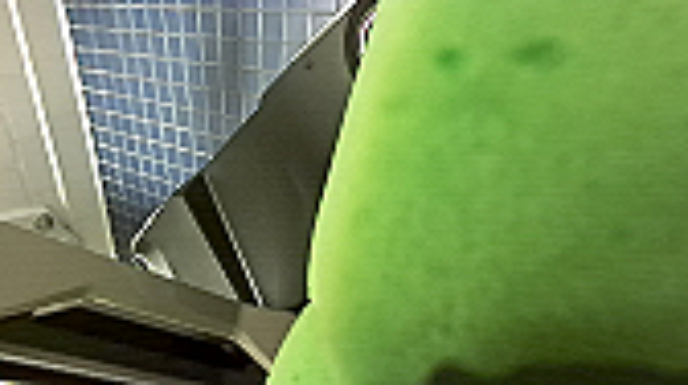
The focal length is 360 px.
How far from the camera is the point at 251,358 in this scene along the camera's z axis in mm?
321

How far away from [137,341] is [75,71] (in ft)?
3.353

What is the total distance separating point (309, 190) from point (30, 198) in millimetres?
986

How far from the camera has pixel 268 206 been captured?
479mm

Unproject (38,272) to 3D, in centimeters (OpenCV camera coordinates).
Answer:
(-19.8, 5.1, 23.8)

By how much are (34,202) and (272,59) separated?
829mm

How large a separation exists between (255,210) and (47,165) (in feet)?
2.824

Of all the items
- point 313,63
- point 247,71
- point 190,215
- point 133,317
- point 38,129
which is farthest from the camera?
point 38,129

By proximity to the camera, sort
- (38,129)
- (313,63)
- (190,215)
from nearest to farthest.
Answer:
(313,63), (190,215), (38,129)

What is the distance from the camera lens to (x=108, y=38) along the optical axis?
0.880 metres

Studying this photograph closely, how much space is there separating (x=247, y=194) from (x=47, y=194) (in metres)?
0.867

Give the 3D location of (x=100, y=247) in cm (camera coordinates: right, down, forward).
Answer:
(-77.5, 17.2, 118.0)

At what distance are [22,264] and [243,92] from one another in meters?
0.574

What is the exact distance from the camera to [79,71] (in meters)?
0.976

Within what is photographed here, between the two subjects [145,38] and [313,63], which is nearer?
[313,63]

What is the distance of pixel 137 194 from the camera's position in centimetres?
104.5

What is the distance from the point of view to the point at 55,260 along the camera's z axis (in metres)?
0.248

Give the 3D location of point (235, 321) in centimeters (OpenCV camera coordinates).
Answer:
(-8.6, 11.0, 31.3)

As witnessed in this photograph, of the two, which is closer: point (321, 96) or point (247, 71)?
point (321, 96)

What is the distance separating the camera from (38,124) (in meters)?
0.952

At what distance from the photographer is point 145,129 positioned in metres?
0.930

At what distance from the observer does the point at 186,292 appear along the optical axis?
30.0 cm

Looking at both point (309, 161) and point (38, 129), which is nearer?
point (309, 161)
